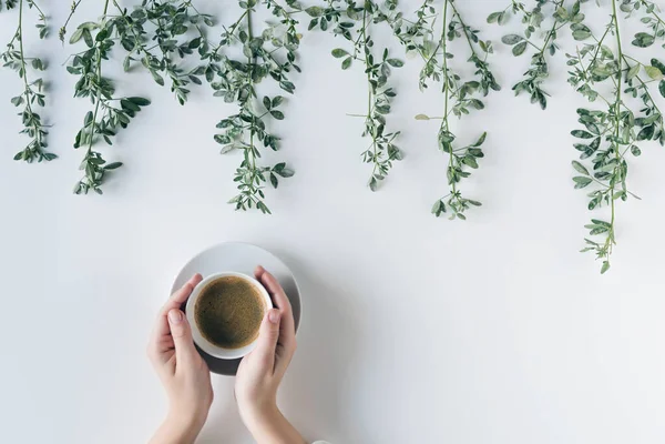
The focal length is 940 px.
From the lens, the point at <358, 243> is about 1056 mm away.
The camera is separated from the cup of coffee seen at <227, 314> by 1013 mm.
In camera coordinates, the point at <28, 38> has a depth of 1051 mm.
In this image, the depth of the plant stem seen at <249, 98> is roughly 1030 mm.
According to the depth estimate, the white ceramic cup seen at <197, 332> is 1008 mm from the camera.
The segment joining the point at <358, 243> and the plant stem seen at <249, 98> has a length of 202 mm.
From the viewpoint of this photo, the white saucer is 1026 mm away.
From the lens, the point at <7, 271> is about 1049 mm away.
